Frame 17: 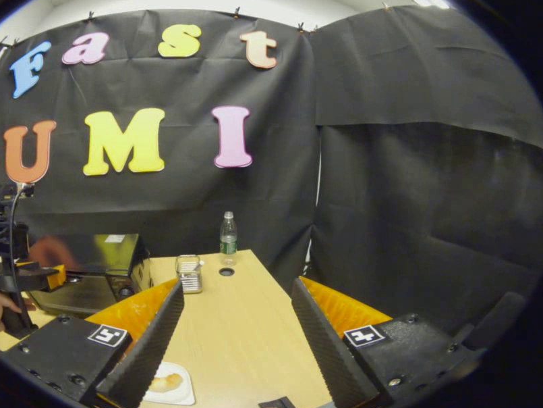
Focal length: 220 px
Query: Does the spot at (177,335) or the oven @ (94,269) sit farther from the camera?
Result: spot at (177,335)
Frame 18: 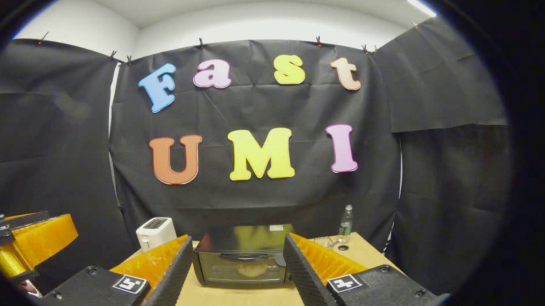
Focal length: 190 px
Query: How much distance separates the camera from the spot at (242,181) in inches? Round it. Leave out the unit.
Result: 39
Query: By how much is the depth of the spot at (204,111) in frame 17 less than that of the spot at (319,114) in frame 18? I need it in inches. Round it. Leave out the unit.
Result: 9
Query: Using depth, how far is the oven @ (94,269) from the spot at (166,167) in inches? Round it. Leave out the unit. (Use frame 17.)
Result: 24
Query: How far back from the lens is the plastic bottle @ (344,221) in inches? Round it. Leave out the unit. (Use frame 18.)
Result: 32
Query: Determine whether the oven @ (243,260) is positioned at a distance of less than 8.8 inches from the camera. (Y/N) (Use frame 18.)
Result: N
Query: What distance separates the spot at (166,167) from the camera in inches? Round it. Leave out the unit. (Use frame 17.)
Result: 32
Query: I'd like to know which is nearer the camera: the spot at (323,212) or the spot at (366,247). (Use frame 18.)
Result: spot at (366,247)
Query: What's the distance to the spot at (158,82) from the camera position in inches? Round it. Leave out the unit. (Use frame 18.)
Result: 35
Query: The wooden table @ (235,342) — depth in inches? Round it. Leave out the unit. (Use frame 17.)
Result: 16
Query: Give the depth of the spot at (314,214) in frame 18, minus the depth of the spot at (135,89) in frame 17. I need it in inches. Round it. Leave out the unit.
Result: 13
